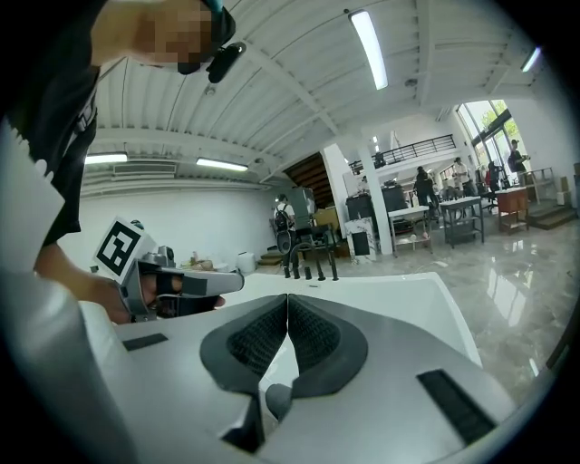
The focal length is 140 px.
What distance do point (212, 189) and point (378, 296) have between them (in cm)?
422.5

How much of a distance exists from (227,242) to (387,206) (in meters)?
4.075

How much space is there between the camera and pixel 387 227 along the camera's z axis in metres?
2.309

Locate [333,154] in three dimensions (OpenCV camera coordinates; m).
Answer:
(1.260, -2.222, 3.610)

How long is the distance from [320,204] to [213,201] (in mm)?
3448

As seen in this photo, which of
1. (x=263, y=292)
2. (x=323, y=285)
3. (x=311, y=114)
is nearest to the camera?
(x=323, y=285)

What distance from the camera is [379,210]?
7.778ft

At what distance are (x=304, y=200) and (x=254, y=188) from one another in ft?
6.119

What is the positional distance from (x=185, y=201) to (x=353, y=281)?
3.879m

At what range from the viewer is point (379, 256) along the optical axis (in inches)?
93.79

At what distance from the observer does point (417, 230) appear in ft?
7.011

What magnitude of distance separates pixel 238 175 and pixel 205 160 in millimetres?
1747

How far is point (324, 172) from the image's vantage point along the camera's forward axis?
12.720 feet

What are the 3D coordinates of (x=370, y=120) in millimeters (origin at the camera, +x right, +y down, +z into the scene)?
(1638, -2237, 2116)

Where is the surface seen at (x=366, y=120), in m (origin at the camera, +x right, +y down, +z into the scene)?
(1.574, -2.271, 2.145)

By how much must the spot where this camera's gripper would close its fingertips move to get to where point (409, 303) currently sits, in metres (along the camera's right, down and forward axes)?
(0.631, 0.327, 0.426)

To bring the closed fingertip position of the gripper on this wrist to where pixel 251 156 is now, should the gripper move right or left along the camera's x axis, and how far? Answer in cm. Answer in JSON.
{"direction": "left", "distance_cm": 86.2}

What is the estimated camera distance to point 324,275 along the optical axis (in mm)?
2193

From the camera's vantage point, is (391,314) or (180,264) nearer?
(391,314)

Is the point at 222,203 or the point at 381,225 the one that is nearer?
the point at 381,225

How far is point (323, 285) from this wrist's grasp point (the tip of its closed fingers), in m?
0.847

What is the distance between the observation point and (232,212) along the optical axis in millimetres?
3968

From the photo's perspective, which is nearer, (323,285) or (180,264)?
(323,285)

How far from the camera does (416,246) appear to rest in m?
2.148

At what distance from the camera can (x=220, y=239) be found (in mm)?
3552

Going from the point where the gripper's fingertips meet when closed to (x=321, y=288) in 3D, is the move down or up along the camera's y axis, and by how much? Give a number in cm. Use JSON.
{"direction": "down", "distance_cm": 33.8}

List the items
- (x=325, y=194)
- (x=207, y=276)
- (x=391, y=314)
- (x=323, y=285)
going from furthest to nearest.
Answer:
(x=325, y=194) → (x=323, y=285) → (x=391, y=314) → (x=207, y=276)
